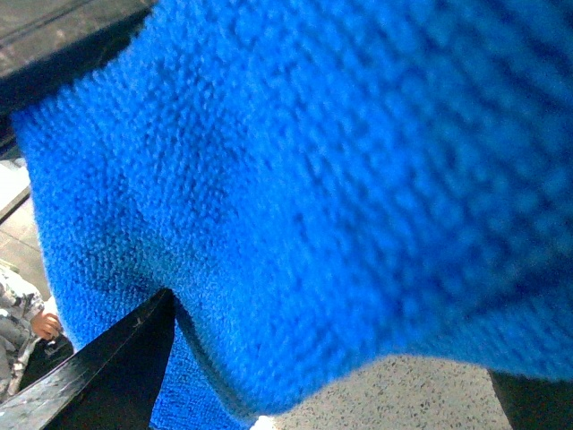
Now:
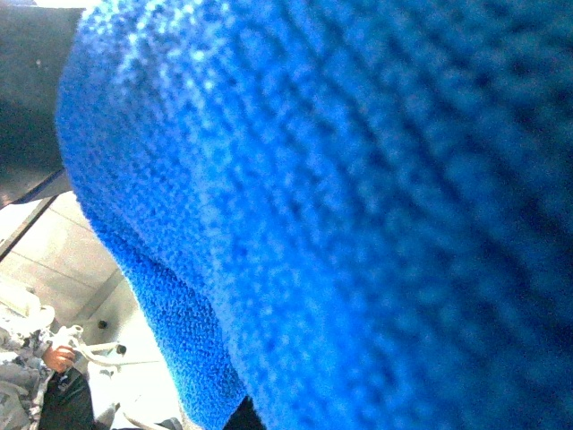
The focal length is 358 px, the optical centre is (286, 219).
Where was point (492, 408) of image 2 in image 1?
on the gripper
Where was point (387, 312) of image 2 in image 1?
on the gripper
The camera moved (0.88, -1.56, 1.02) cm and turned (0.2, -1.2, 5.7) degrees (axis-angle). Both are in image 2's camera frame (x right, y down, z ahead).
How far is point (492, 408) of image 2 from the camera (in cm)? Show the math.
In image 1: it moves with the camera, so can't triangulate
Depth ≈ 3.5 cm
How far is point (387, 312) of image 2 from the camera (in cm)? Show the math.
In image 1: it moves with the camera, so can't triangulate
Depth ≈ 4.1 cm
